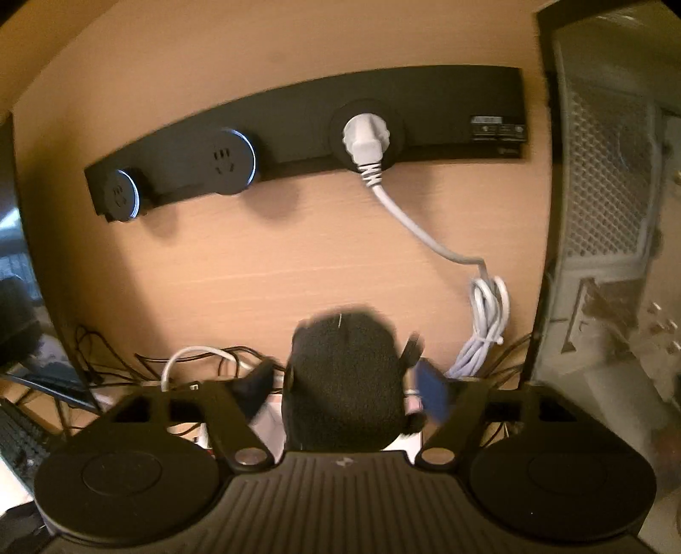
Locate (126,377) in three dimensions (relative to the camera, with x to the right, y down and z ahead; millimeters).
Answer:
(-380, 147, 460)

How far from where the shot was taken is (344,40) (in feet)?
0.664

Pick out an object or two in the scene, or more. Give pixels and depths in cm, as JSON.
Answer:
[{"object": "white plug", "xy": [367, 138], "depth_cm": 19.4}]

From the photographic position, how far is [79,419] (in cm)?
39.0

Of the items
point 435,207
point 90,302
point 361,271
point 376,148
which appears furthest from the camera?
point 90,302

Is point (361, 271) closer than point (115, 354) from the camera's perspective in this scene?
Yes

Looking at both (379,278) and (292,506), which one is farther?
(379,278)

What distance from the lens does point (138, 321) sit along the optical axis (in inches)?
16.64

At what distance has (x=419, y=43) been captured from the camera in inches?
7.68

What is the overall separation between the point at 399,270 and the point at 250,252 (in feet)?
0.527

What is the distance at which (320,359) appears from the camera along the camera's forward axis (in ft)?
0.402

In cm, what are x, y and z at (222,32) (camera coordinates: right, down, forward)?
(-10.7, -23.8, 20.1)

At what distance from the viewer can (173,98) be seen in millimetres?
238

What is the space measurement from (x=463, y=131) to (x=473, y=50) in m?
0.076

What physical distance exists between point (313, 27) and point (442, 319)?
1.056ft

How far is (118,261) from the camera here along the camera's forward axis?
0.370 meters

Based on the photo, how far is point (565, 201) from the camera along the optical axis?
0.573 ft

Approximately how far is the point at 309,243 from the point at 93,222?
1.045 ft
